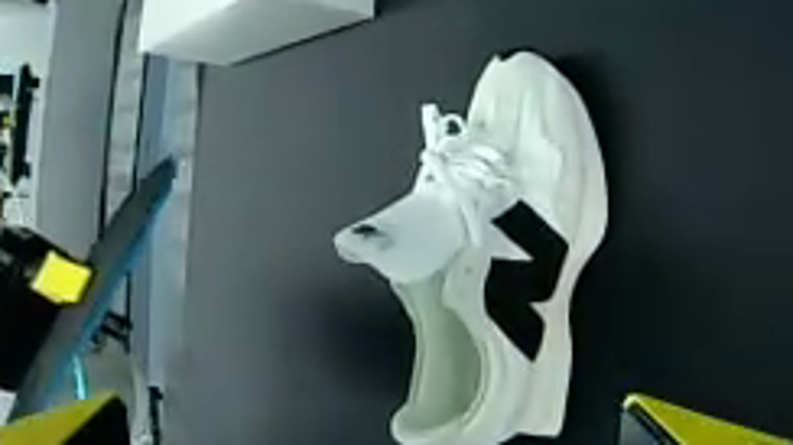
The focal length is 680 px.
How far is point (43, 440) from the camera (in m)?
0.084
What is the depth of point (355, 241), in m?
0.424
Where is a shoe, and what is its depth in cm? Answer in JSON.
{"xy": [482, 245], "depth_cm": 43.6}
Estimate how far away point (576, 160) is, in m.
0.451
